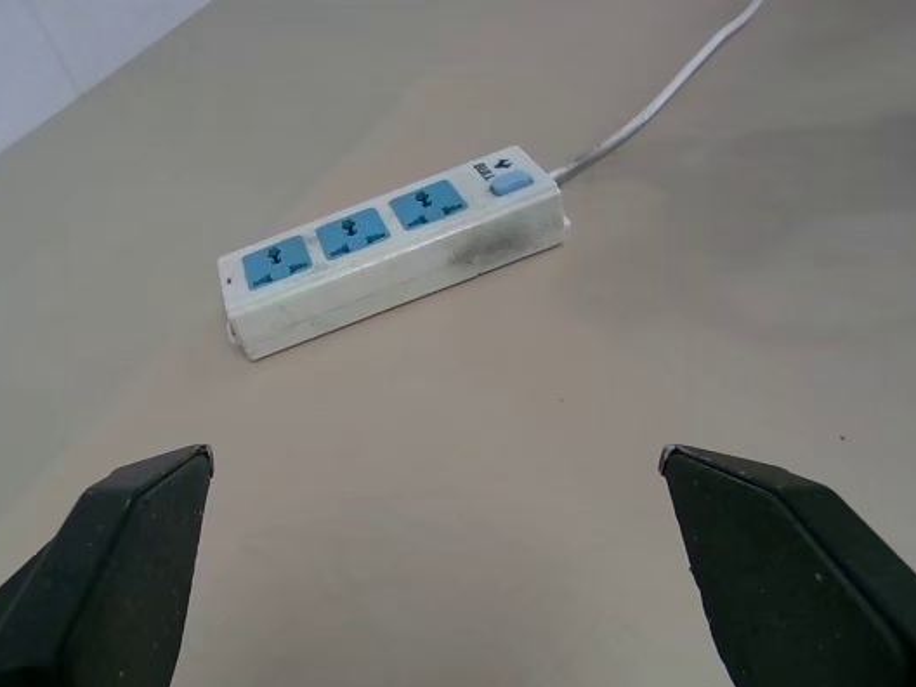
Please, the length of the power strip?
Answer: 17.0 centimeters
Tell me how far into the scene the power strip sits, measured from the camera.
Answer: 32.6 centimeters
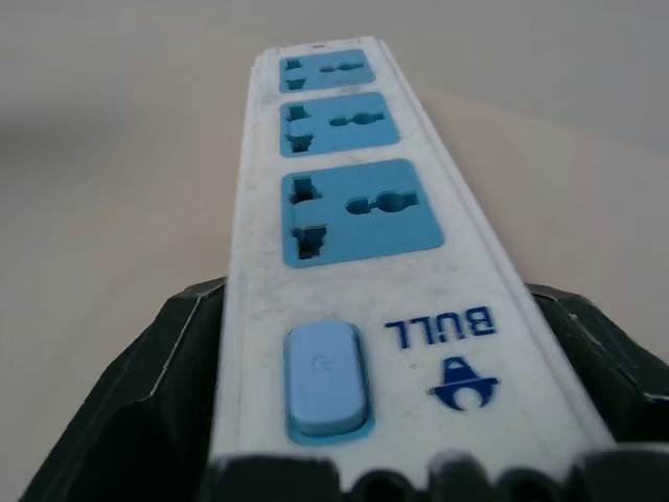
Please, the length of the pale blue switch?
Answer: 1.7 centimeters
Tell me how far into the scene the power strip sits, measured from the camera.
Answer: 6.9 centimeters
